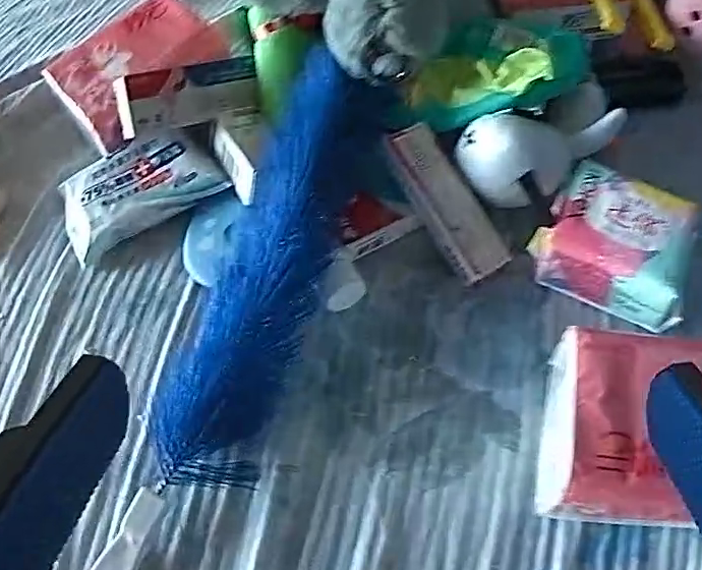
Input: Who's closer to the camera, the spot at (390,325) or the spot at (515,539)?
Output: The spot at (515,539).
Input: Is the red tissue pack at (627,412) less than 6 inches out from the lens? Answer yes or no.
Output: No.
